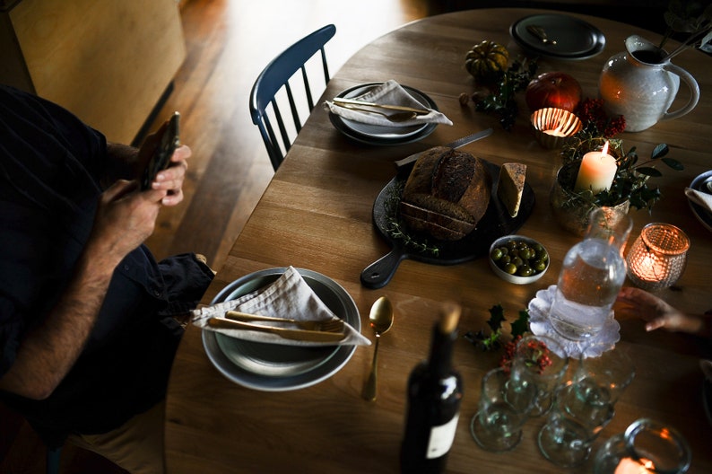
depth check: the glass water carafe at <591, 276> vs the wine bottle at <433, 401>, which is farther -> The farther one is the glass water carafe.
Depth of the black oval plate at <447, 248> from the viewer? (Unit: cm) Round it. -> Somewhere near 175 cm.
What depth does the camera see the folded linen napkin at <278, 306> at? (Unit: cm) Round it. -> I'd estimate 163 cm.
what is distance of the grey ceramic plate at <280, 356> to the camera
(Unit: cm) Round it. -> About 157 cm.
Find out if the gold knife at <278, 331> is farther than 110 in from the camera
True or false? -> false
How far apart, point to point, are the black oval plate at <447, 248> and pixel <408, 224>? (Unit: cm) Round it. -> It's about 9 cm.
